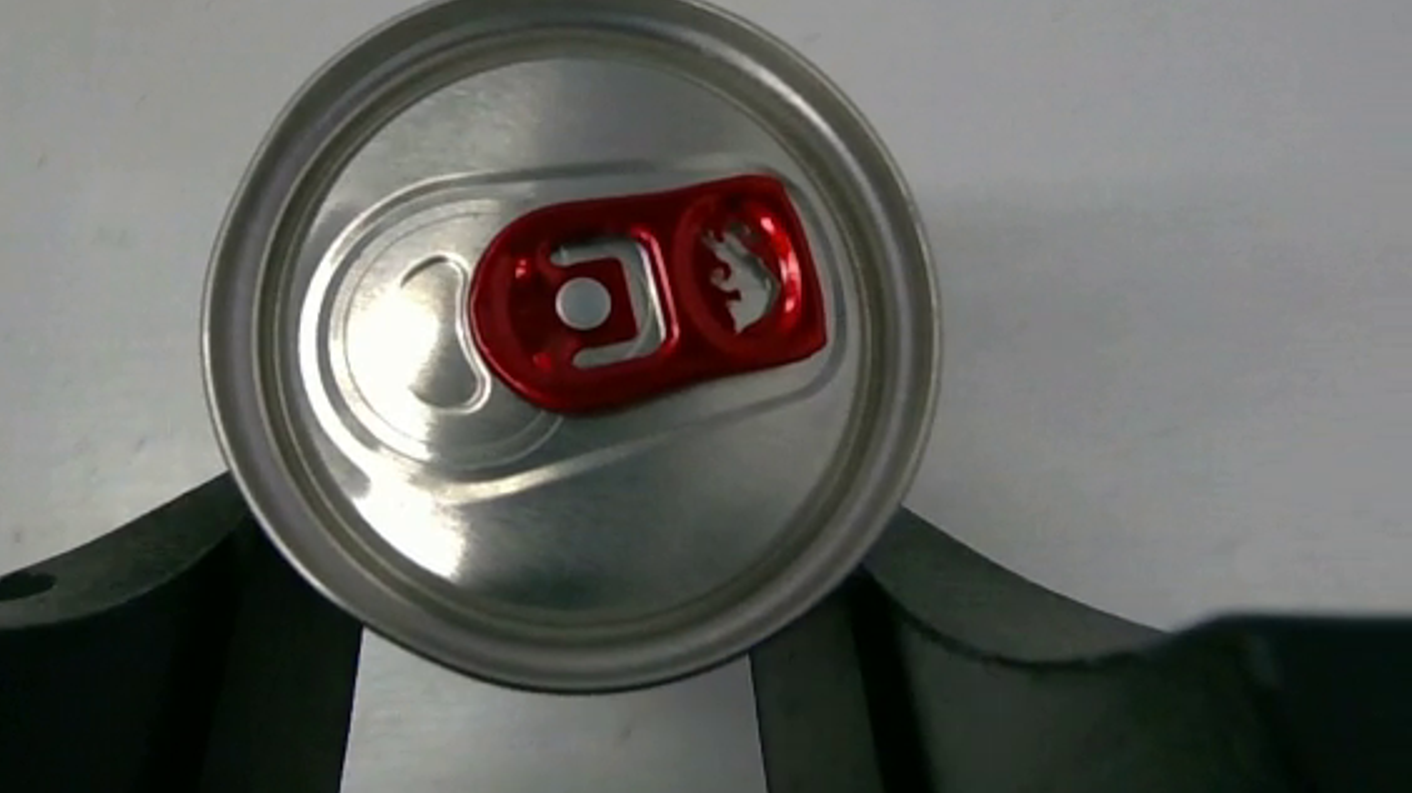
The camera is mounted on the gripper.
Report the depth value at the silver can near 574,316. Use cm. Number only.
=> 7.2
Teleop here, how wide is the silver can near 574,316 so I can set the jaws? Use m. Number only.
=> 0.056
